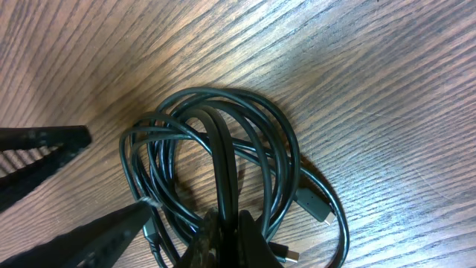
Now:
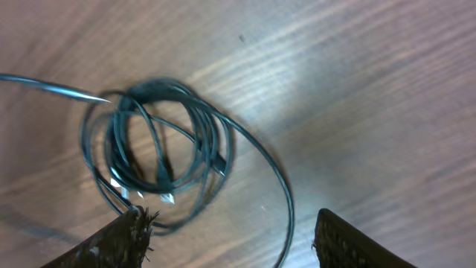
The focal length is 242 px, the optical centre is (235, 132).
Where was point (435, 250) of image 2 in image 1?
out of view
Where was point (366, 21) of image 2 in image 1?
out of view
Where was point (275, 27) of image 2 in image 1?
out of view
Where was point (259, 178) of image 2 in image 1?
[372, 132]
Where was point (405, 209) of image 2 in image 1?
out of view
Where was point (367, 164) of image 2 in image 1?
out of view
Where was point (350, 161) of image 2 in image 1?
out of view
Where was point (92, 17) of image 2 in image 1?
out of view
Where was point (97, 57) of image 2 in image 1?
out of view
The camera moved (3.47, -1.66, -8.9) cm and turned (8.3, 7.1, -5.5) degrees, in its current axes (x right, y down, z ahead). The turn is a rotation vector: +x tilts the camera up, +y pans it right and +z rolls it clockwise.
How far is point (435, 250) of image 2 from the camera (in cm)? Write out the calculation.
Same point in image 1: out of view, so can't triangulate
Estimated depth ≈ 20.1 cm
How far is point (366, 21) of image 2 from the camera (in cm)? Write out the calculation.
Same point in image 1: out of view, so can't triangulate
Estimated depth ≈ 18.9 cm
